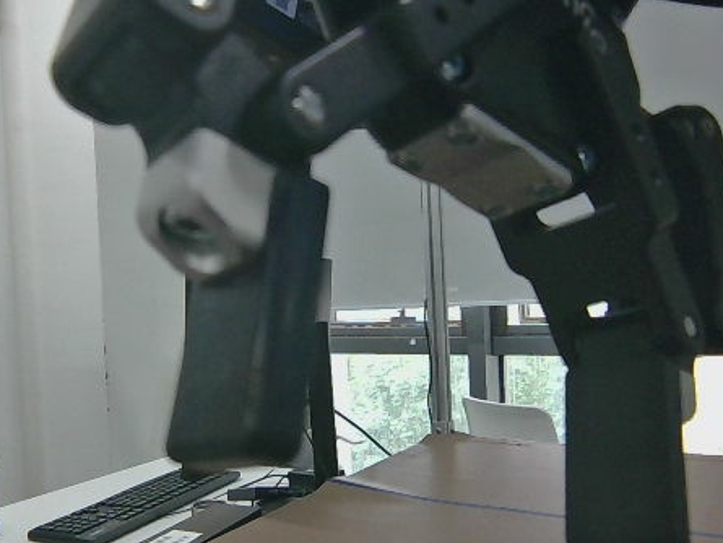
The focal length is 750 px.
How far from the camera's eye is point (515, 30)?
0.464ft

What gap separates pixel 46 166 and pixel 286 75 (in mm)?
2509

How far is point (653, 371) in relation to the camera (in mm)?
156

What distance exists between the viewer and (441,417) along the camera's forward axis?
1.413m

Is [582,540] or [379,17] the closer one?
[379,17]

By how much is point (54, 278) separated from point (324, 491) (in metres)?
1.665

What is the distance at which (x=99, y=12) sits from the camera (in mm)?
112

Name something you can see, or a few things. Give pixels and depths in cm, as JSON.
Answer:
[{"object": "keyboard", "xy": [132, 509], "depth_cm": 126.3}]

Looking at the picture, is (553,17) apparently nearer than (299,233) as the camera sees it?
No

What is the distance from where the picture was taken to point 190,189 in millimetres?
115

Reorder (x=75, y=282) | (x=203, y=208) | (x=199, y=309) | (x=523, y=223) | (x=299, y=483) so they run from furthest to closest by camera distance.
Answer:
(x=75, y=282) → (x=299, y=483) → (x=523, y=223) → (x=199, y=309) → (x=203, y=208)

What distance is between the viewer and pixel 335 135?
0.121 meters

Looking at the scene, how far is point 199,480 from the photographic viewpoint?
4.722 feet

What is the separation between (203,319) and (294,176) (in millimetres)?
31

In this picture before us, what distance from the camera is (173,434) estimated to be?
0.138m

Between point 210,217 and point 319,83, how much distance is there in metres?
0.027

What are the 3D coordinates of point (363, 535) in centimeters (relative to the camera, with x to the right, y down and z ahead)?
(0.2, 30.5, 85.7)

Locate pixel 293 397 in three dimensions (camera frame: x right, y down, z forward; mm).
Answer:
(-12, 22, 128)
